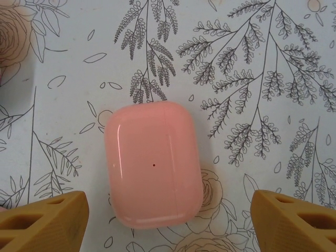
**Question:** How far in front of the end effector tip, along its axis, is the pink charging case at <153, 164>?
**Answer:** 8 mm.

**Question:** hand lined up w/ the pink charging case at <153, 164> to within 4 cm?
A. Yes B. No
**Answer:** A. Yes

